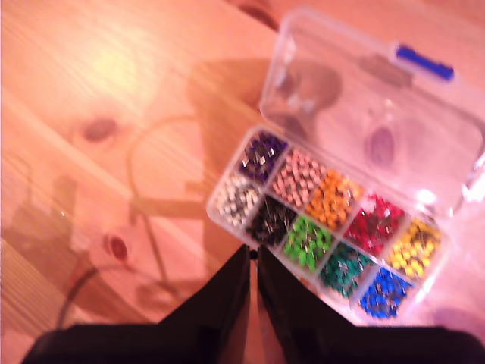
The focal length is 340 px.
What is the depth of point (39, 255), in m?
0.257
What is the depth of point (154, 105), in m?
0.233
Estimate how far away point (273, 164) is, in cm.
20.5
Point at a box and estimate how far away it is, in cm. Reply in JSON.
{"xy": [344, 187], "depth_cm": 19.5}
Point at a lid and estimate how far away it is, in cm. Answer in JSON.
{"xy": [359, 98], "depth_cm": 20.1}
